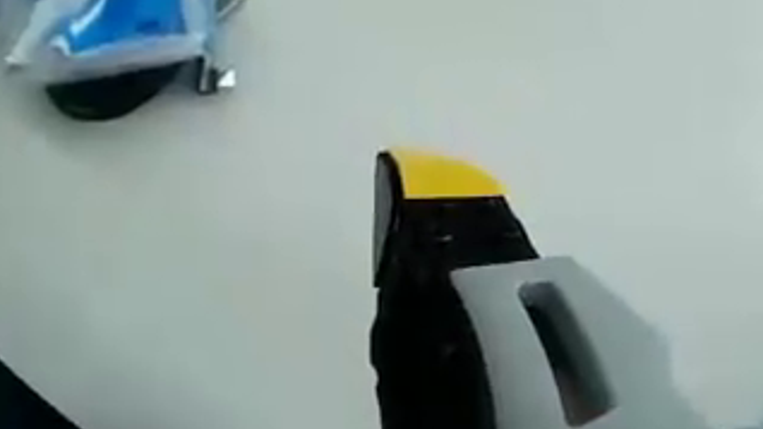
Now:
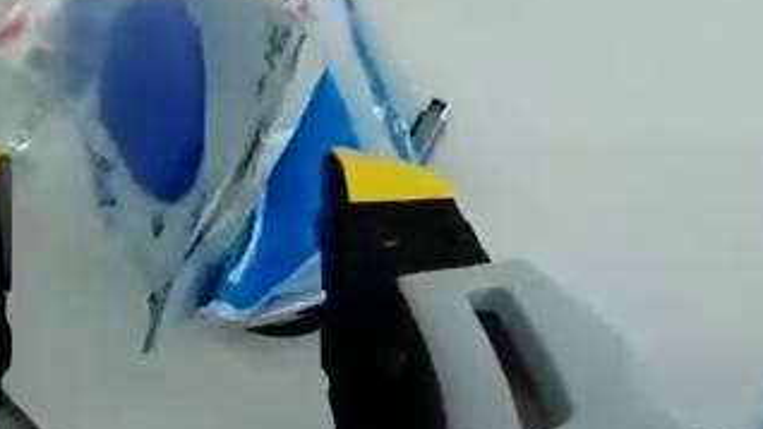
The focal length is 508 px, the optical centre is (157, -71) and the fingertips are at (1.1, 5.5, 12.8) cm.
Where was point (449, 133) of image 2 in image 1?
[248, 6]
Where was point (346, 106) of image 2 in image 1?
out of view
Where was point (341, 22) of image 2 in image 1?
out of view
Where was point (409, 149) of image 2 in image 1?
[213, 4]
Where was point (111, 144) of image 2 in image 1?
out of view
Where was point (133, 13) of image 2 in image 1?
out of view
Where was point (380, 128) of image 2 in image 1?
out of view
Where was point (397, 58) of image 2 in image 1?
out of view
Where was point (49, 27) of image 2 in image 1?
out of view
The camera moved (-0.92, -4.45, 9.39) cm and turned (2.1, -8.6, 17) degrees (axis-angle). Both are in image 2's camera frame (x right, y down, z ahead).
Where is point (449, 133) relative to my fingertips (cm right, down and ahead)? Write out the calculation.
Same point in image 1: (248, 6)
Lens distortion: too large to triangulate
Estimated depth ≈ 14.7 cm
Right of the camera ≈ 10.3 cm
Down from the camera ≈ 7.2 cm
From the fingertips = (right, down, depth) - fingertips = (10.3, 7.2, 14.7) - (1.1, 5.5, 12.8) = (9.2, 1.7, 1.9) cm
Would the fingertips close on that exact spot? no
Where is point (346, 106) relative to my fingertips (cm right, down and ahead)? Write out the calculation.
Same point in image 1: out of view, so can't triangulate
Estimated depth ≈ 15.5 cm
Right of the camera ≈ 6.4 cm
Down from the camera ≈ 6.0 cm
From the fingertips = (right, down, depth) - fingertips = (6.4, 6.0, 15.5) - (1.1, 5.5, 12.8) = (5.3, 0.5, 2.7) cm
Would the fingertips close on that exact spot? no
